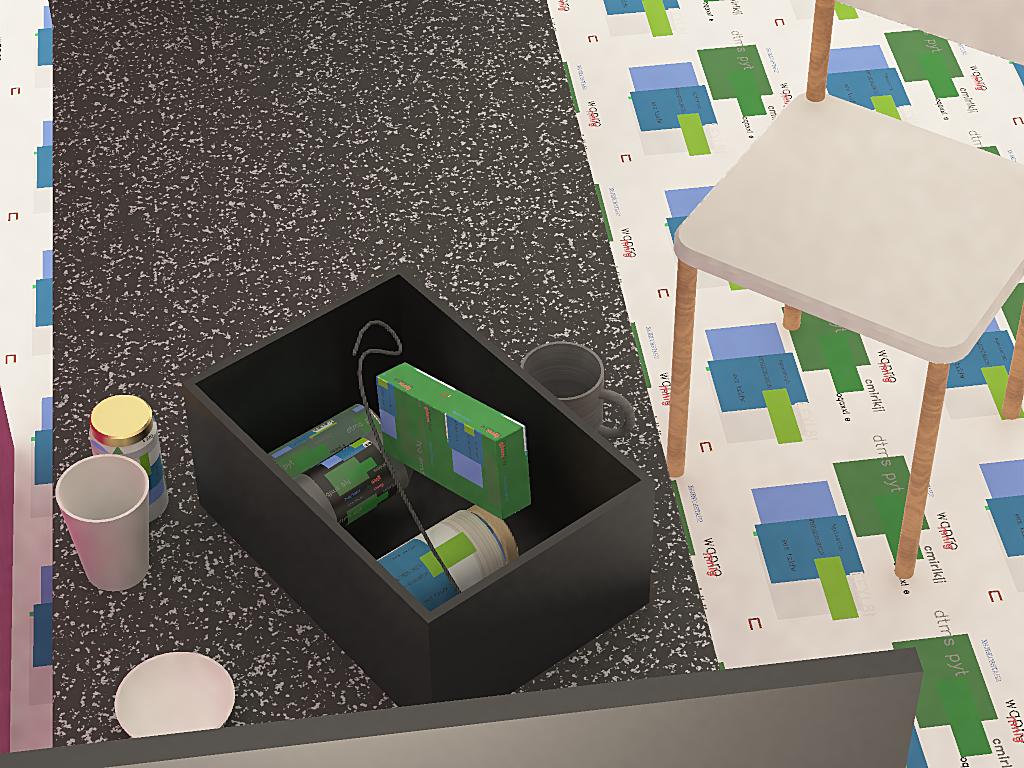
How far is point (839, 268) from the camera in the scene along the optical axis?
3.156 m

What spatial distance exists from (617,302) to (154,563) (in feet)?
1.942

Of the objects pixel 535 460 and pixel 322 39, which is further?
pixel 322 39

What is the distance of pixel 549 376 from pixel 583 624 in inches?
12.48

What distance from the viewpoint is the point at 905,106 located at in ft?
13.618

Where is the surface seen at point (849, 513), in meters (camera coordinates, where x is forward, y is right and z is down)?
(3.457, 0.501, 0.192)

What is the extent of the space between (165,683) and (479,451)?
364 mm

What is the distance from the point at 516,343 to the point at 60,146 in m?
0.631

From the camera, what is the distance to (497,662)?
2.102 meters

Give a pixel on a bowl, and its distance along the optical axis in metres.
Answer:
(174, 695), 2.145 metres

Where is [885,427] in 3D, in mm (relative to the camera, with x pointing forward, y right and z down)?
(3583, 574, 67)

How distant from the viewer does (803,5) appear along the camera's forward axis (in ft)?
14.341

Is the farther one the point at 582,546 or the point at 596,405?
the point at 596,405

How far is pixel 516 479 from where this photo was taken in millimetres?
2117

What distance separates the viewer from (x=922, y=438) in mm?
3164

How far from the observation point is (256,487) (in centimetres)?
216.9

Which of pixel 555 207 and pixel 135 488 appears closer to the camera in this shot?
pixel 135 488

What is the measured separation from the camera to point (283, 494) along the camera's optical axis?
2.122 m
